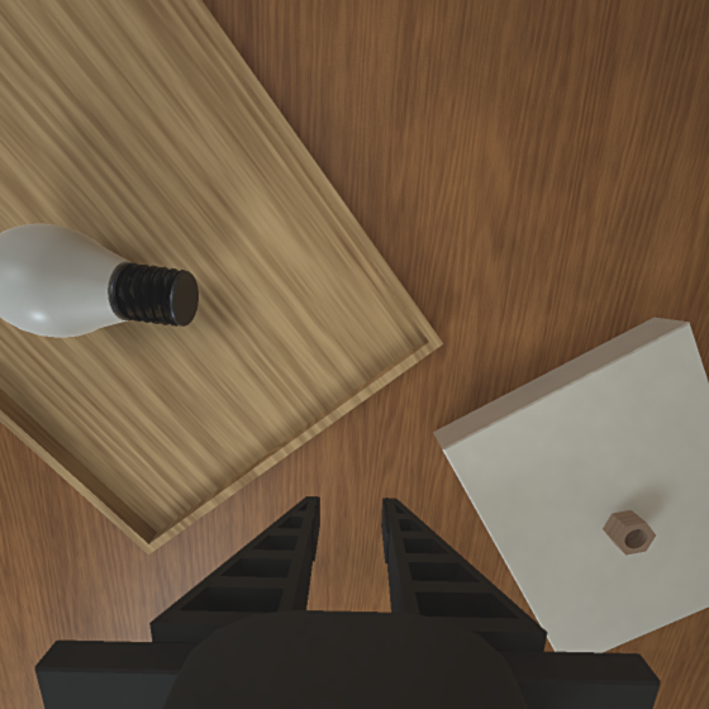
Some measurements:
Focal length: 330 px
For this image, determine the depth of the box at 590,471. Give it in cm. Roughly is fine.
18
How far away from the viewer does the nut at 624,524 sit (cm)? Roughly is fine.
18
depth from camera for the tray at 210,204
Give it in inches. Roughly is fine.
6
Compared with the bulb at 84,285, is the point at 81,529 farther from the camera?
yes
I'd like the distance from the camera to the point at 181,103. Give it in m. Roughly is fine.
0.15
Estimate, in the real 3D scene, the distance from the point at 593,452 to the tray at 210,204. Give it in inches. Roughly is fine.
9
